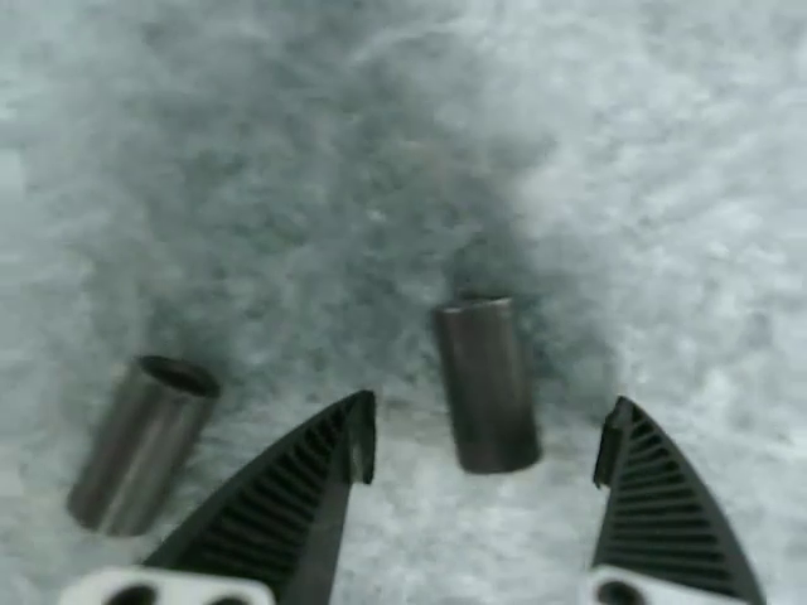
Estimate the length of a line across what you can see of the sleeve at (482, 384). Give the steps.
Physical span ≈ 1.8 cm
Opposite edges: (445, 391), (530, 375)
Span in pixels = √((530 - 445)² + (391 - 375)²) = 86 px
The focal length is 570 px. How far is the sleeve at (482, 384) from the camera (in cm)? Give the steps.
Distance from the camera = focal length · physical span / span in pixels = 570 · 1.8 / 86 = 11.9 cm
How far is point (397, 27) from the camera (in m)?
0.124
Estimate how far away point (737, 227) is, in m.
0.123
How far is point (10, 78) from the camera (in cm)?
12.8
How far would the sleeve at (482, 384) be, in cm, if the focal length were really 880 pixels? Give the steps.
Distance from the camera = focal length · physical span / span in pixels = 880 · 1.8 / 86 = 18.4 cm
